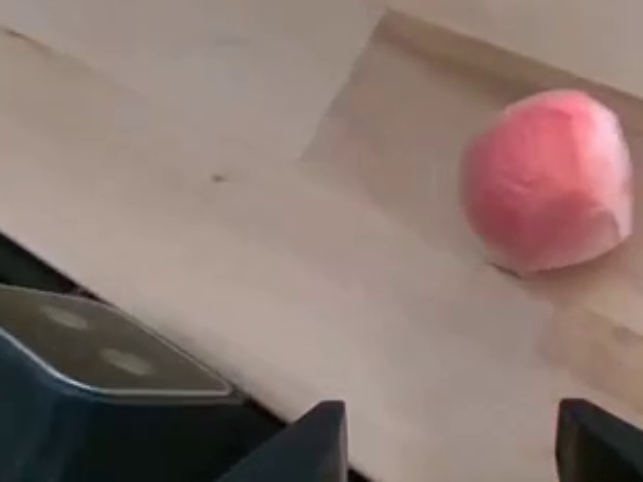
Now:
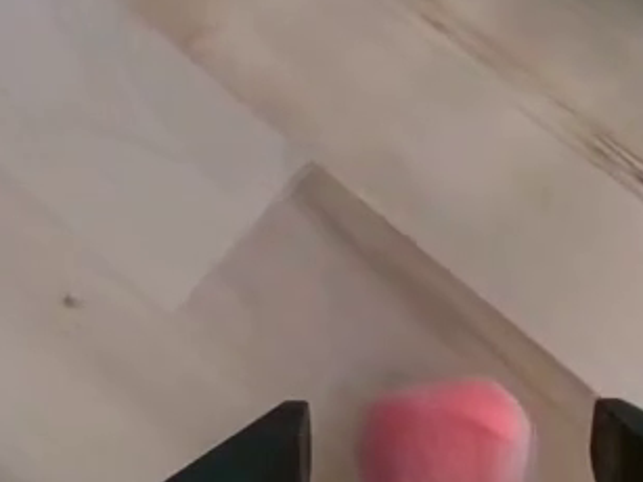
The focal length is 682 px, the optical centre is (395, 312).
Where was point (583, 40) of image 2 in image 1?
out of view
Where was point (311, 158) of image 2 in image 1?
[386, 6]
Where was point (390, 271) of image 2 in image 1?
[472, 72]
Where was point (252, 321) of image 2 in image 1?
[362, 148]
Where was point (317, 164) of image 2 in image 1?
[391, 9]
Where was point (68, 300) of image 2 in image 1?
[214, 178]
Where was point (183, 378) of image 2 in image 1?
[314, 209]
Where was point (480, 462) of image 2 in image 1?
[568, 148]
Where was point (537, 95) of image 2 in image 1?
out of view
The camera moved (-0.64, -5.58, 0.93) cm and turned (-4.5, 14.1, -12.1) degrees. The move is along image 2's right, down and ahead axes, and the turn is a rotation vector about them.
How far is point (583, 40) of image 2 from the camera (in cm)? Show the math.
Match in image 1: out of view, so can't triangulate
Estimated depth ≈ 14.5 cm
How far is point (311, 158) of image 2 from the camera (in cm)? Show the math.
Match in image 1: (386, 6)
Lens distortion: small
Without the rotation = (386, 6) rotated by (4.5, -14.1, 12.1) degrees = (287, -82)
Shift in y = -82 - 158 = -240 px
Pixels from centre = -82 - 312 = -394 px
Depth = (focal length · move down - pixels from centre · move ahead) / shift = (682 · (-5.58) - (-394) · 0.93) / (-240) = (-3805.56 - (-366.42)) / (-240) = -3439.14 / (-240) = 14.3 cm
